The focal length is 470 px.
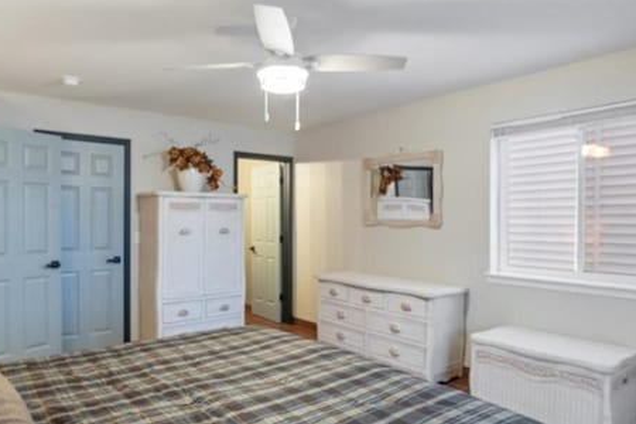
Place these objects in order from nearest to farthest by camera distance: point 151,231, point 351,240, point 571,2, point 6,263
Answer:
point 571,2 < point 6,263 < point 151,231 < point 351,240

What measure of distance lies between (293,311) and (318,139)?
2.07 metres

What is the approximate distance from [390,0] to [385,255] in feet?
8.70

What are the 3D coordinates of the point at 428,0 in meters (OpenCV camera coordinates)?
(0.50, -0.96, 2.22)

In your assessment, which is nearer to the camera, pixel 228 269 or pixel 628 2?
pixel 628 2

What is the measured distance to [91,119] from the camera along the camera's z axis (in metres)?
4.13

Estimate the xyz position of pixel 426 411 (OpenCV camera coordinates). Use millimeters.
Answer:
(353, 657, 1544)

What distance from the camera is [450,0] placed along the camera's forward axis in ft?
7.31

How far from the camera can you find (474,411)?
1562mm

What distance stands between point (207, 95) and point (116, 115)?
3.45ft

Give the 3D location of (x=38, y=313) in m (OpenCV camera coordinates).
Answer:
(-2.18, 0.79, 3.57)

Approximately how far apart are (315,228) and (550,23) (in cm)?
334

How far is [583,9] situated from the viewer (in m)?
2.34

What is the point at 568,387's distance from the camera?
268 centimetres

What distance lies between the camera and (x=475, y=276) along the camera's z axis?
371cm

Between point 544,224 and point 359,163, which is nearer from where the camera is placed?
point 544,224

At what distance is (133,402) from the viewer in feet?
5.14

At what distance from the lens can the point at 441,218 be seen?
3.97 m

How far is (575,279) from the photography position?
320 cm

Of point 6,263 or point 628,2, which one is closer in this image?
point 628,2

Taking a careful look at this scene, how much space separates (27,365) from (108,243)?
2419mm

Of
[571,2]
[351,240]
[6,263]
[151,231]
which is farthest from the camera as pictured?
[351,240]

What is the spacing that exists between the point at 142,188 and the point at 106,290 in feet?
3.24
